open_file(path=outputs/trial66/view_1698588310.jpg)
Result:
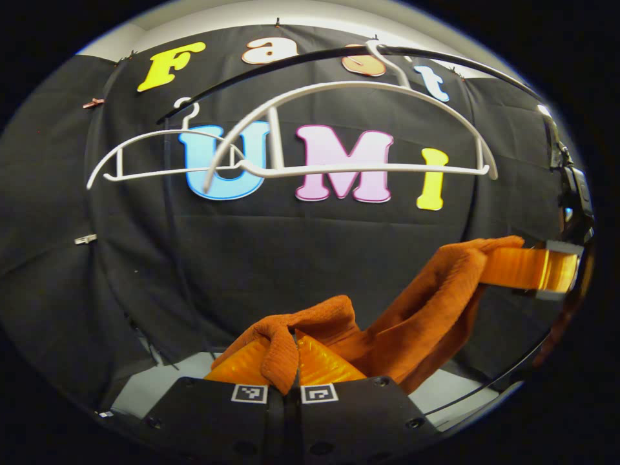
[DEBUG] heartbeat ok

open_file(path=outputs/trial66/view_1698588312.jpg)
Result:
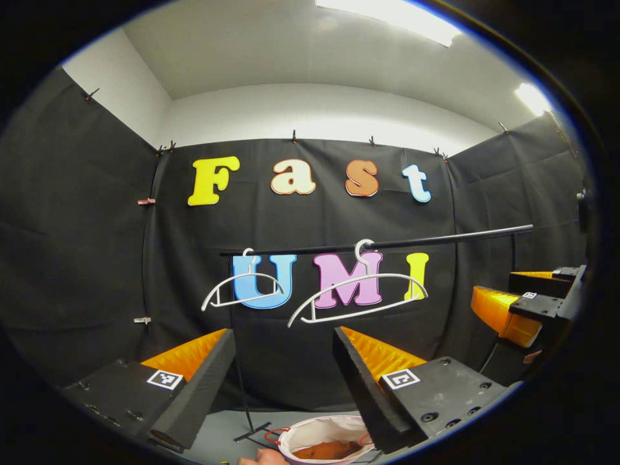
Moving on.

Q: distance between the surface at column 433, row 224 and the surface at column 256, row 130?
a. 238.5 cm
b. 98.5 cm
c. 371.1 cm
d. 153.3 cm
d.

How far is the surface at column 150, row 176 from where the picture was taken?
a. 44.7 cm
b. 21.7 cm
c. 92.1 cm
c.

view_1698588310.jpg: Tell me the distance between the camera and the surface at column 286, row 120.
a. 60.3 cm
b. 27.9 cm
a.

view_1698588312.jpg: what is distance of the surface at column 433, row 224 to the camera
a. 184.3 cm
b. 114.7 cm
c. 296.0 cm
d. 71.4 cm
b.

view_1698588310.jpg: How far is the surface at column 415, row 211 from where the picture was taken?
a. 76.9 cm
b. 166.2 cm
a.

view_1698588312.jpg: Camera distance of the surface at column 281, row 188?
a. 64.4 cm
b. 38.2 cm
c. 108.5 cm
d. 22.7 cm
c.

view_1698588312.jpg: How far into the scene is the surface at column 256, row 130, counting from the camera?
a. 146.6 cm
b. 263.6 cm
a.

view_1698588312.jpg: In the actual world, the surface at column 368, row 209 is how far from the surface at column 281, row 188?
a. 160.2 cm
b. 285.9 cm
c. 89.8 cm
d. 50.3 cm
d.

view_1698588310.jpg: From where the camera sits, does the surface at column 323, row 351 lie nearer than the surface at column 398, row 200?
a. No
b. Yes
b.

